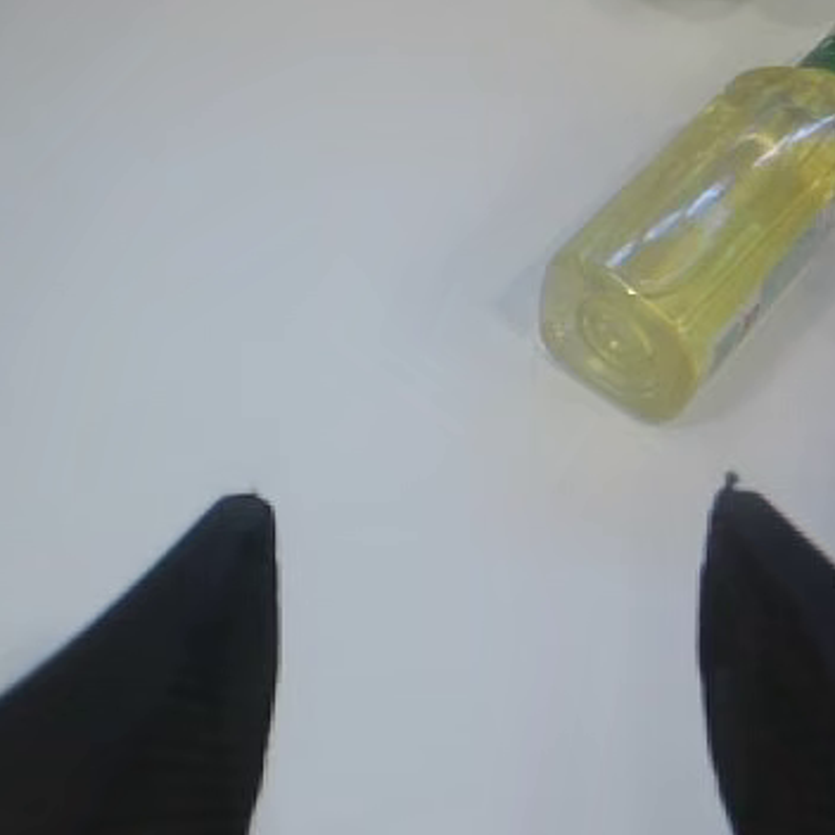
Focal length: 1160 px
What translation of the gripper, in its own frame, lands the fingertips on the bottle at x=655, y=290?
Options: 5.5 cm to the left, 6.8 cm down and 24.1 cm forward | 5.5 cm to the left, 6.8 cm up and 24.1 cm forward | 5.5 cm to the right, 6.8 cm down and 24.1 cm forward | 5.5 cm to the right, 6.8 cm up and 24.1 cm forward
5.5 cm to the right, 6.8 cm down and 24.1 cm forward
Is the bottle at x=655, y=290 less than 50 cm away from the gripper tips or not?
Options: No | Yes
Yes
